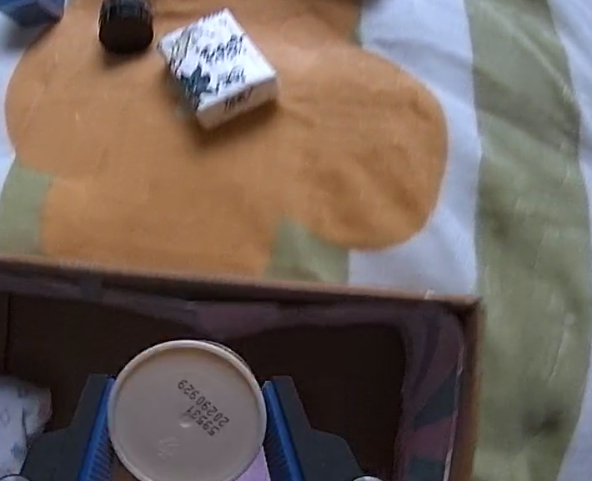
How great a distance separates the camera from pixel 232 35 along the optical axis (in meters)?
0.257

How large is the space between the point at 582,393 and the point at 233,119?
0.230 m

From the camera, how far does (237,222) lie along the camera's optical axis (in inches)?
9.93

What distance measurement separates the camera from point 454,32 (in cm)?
27.7

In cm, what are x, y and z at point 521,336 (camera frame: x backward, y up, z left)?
(-22.8, -4.4, -11.1)

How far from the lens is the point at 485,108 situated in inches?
10.34

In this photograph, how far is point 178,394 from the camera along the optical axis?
0.332ft

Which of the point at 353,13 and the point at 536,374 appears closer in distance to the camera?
the point at 536,374

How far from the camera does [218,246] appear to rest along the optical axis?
25.0cm

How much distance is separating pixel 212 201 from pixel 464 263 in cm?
13.0

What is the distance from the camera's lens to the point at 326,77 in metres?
0.273

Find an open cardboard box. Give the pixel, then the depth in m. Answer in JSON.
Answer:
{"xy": [465, 403], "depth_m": 0.154}

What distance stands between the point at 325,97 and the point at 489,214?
105 mm

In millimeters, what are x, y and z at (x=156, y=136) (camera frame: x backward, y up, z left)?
(-264, 57, 74)

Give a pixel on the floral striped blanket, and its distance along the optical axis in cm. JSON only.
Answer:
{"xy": [561, 162], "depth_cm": 25.4}

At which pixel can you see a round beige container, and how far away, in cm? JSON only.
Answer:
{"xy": [188, 418], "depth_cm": 10.1}

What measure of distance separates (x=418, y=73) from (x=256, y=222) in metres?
0.126

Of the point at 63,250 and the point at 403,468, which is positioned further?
the point at 63,250

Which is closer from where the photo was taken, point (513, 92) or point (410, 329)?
point (410, 329)

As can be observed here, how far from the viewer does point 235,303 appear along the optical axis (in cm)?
16.6
